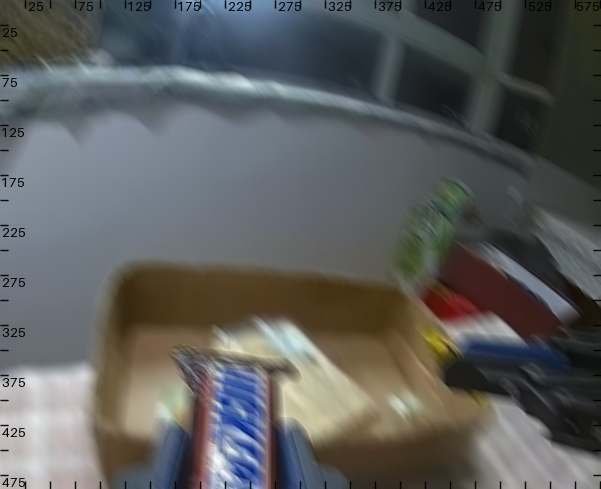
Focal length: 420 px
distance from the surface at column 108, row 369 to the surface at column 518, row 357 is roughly 0.24 meters
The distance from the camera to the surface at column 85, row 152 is 0.57 meters.
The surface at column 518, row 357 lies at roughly 0.18 meters from the camera.
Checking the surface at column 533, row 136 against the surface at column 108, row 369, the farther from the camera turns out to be the surface at column 533, row 136.
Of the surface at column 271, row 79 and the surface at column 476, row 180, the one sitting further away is the surface at column 271, row 79.
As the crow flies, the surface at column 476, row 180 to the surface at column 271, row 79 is 0.81 meters.
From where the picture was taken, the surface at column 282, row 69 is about 1.50 meters away.
